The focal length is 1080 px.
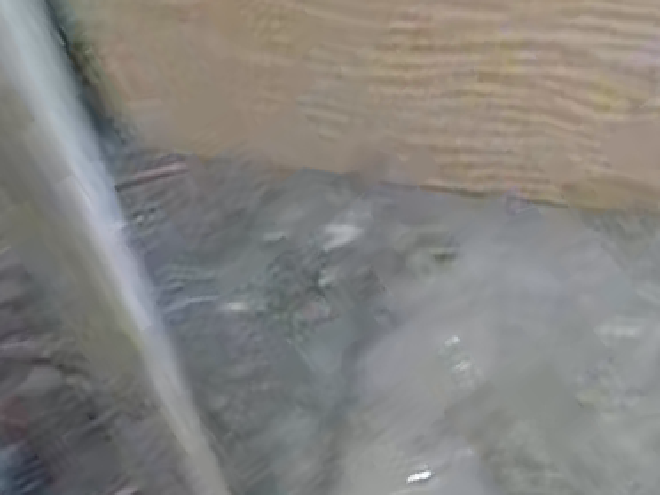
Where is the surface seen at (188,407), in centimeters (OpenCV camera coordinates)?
(-6.2, 7.1, 48.8)

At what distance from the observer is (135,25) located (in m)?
0.89

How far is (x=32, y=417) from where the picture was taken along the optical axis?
98.9 centimetres

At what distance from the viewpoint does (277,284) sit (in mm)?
934

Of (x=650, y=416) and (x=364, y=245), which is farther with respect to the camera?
(x=364, y=245)

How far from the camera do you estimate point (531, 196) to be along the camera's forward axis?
0.91 meters

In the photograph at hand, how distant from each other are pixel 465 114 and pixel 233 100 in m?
0.20

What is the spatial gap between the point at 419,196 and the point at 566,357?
0.20 metres

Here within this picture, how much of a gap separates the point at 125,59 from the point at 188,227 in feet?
0.50

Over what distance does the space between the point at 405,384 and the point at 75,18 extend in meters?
0.39

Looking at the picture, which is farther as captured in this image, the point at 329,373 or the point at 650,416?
the point at 329,373

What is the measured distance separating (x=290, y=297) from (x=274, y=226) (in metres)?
0.07

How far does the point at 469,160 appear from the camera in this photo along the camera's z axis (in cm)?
90.3

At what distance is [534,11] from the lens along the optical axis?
764mm

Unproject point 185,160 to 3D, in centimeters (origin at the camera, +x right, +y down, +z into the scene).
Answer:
(-12.4, -7.5, 97.2)

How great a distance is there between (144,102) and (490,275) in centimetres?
32.7

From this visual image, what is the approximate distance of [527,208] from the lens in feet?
2.94

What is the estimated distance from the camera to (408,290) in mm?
892

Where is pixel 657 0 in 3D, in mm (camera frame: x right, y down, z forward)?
(221, -167, 717)

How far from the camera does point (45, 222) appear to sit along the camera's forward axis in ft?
3.28
